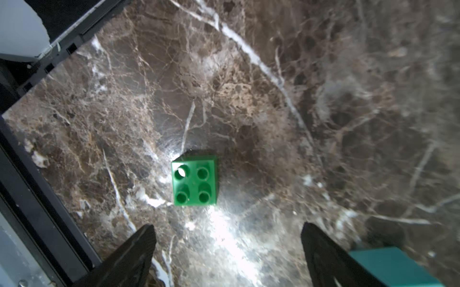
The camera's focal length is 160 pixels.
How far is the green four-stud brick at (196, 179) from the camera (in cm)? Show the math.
Real span ≈ 3.2 cm
Edge pixels: (172, 181), (217, 179)
Apparent span = sqrt((217 - 172)^2 + (181 - 179)^2) = 45 px
Distance = focal length * real span / apparent span = 160 * 3.2 / 45 = 11.4 cm
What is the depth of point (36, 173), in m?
0.14
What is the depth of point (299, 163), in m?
0.13
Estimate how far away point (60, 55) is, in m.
0.14
